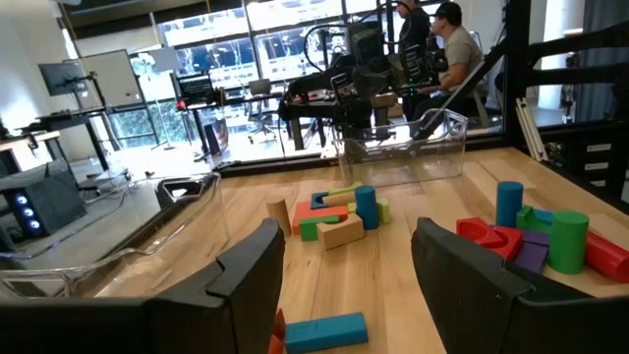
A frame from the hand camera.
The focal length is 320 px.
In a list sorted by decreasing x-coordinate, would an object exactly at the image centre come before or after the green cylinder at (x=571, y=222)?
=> after
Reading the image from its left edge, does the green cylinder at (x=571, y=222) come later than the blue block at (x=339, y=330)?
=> yes
